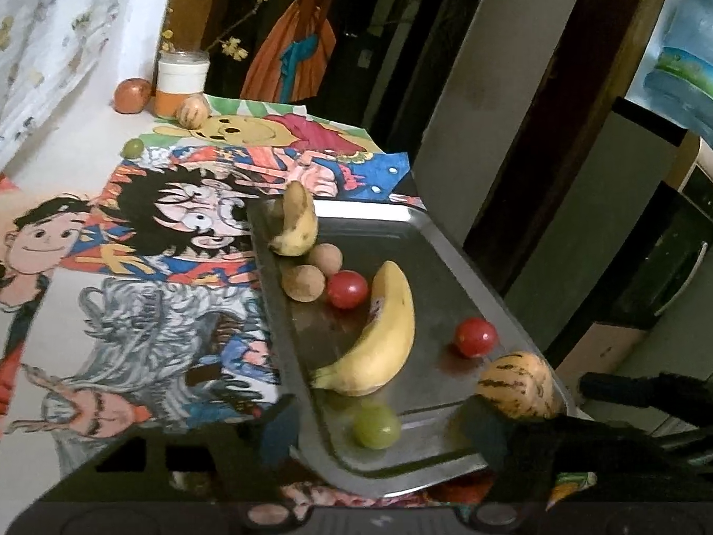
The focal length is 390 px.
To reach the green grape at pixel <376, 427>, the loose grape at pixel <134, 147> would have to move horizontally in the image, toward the right.
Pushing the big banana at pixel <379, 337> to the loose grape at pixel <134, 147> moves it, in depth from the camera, farther
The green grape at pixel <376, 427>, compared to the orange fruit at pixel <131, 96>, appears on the right side in the image.
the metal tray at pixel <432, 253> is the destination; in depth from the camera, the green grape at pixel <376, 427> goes farther
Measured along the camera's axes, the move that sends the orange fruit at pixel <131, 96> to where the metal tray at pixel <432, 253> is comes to 17 inches to the right, 11 inches down and 2 inches back.
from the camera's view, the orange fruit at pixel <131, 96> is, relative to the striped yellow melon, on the left.
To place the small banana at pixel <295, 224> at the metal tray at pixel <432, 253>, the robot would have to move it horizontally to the right in the image.
